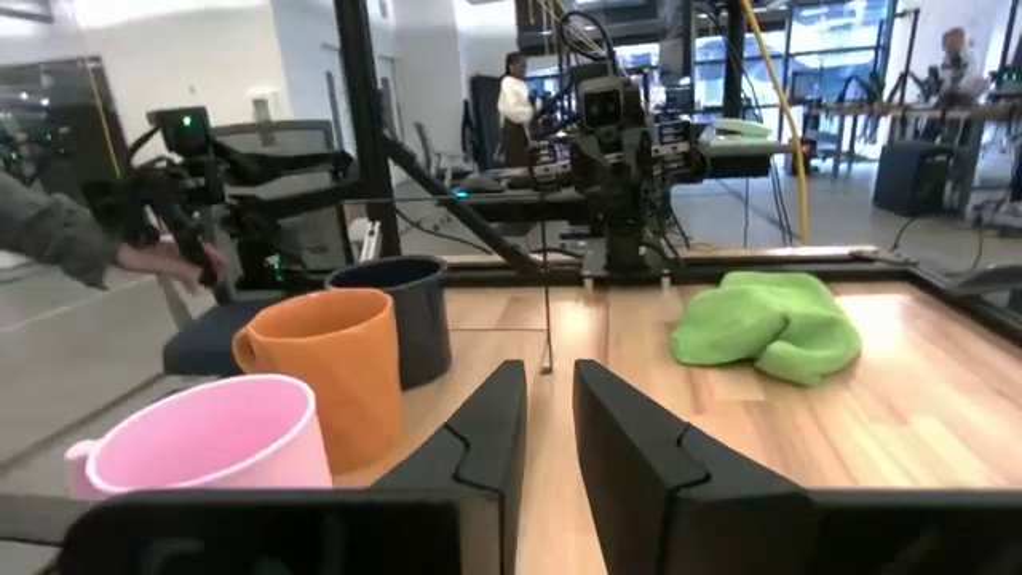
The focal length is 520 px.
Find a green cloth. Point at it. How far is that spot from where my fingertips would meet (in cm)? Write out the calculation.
Where the fingertips would meet: at (559, 379), depth ≈ 10.9 cm
Green cloth: at (772, 320), depth ≈ 48.7 cm
Ahead = object depth − fingertip depth = 48.7 − 10.9 = 37.8 cm
Right of the fingertips ≈ 23.8 cm
Down from the fingertips ≈ 0.9 cm
Distance = √(ahead² + right² + down²) = √(37.8² + 23.8² + 0.9²) = 44.7 cm
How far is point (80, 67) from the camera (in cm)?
457.5
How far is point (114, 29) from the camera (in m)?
4.614
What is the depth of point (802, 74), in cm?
481.1
